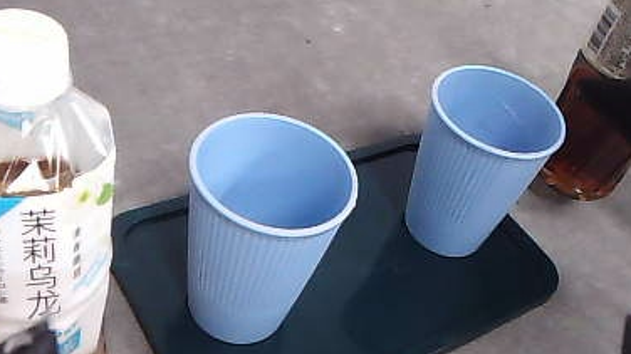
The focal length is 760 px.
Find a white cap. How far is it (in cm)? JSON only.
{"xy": [15, 46], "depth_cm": 23.9}
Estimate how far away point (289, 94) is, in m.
0.604
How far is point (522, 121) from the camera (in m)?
0.491
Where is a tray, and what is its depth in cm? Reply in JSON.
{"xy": [385, 306], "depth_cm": 46.8}
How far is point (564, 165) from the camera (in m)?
0.547
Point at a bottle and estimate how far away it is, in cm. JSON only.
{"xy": [19, 148], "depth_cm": 25.1}
